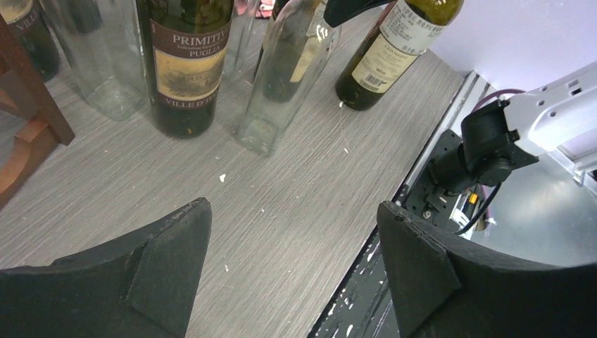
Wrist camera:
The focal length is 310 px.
<question>Which way should a wrist camera swing, right or left, to re-center its view from the wine bottle at (413,21) to the labelled bottle at (29,35)?</question>
<answer>left</answer>
<question>If I put my fingers on the left side of the labelled bottle at (29,35), from the camera's view, are they between the labelled bottle at (29,35) and the wine bottle at (413,21)?</question>
<answer>no</answer>
